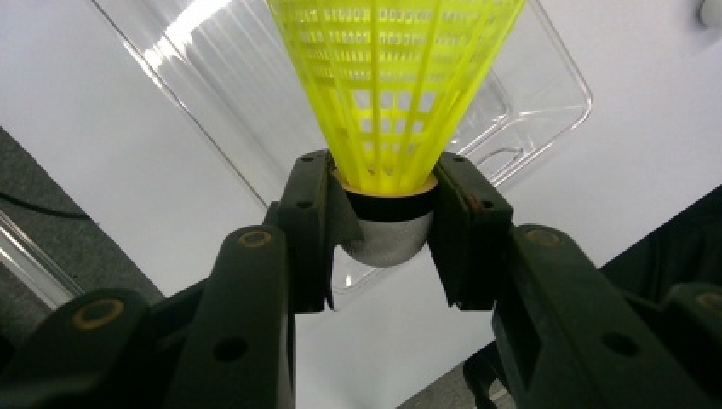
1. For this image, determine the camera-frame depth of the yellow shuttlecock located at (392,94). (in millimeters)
80 millimeters.
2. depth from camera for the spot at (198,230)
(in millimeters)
249 millimeters.
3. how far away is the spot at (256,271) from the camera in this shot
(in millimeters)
67 millimeters.
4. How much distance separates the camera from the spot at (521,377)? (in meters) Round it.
0.07 meters.
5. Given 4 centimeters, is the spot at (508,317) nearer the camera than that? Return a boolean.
False
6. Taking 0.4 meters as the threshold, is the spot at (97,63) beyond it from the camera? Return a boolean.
False
